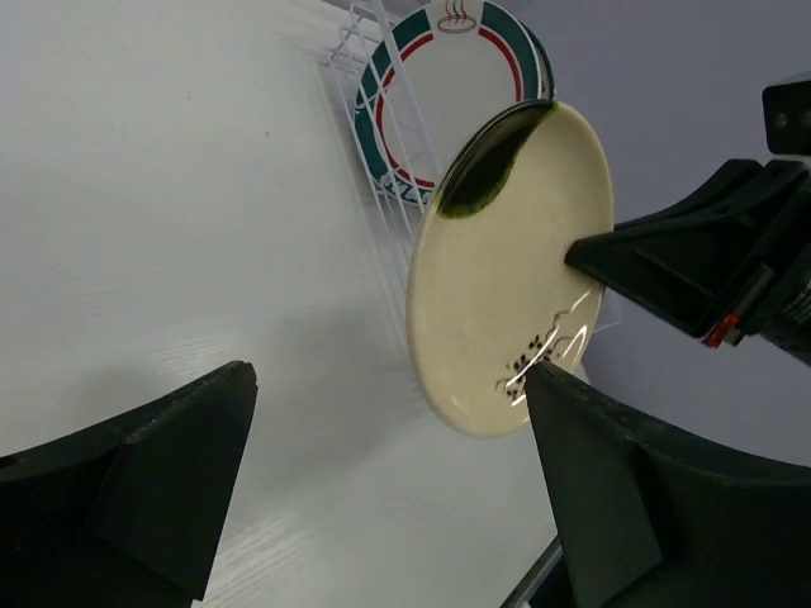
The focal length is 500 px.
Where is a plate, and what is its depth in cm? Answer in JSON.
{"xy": [497, 303], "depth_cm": 22.3}
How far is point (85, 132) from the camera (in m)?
0.337
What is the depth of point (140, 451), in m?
0.086
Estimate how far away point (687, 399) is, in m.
0.737
